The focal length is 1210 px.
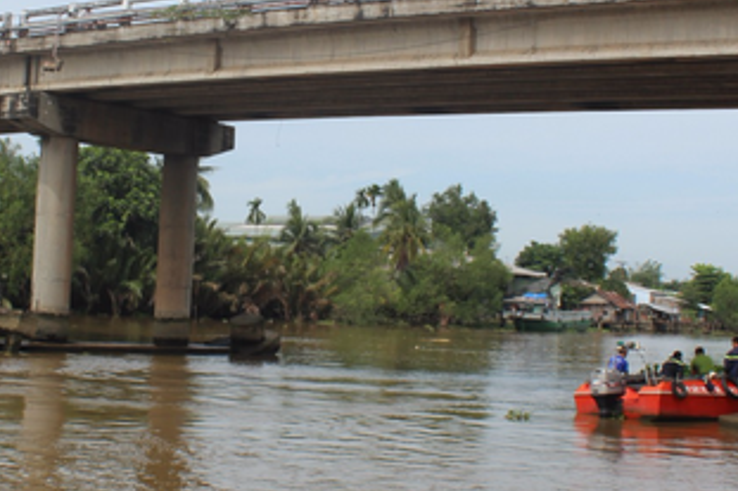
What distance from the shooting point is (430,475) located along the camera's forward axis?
639 inches

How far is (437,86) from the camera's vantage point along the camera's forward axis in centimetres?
3377

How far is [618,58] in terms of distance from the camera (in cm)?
2764

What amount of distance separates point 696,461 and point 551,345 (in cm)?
5803

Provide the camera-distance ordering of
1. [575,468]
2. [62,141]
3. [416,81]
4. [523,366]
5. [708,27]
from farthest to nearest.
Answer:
[523,366] > [62,141] > [416,81] > [708,27] > [575,468]

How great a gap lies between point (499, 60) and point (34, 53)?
16829mm

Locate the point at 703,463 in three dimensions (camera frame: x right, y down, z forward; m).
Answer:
(5.13, 3.35, 19.41)

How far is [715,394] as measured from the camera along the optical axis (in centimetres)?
2658

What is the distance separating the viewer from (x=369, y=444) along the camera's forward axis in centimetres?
1937

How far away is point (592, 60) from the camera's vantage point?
28031 mm

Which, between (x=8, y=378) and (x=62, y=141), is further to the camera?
(x=62, y=141)

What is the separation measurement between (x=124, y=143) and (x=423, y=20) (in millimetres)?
14503

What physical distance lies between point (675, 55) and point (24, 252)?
164 ft

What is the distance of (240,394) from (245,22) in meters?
11.1

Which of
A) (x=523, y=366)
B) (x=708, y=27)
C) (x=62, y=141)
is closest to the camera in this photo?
(x=708, y=27)

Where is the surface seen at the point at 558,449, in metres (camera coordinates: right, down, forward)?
(3.07, 3.32, 20.34)

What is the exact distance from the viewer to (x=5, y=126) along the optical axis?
4598cm

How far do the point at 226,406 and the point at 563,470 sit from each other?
894 cm

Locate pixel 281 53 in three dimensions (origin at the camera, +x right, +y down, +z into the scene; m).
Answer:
(-2.45, -5.34, 33.34)

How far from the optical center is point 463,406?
91.3 feet

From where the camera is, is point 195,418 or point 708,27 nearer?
point 195,418

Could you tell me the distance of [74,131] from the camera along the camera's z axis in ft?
128

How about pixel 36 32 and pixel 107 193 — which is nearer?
pixel 36 32
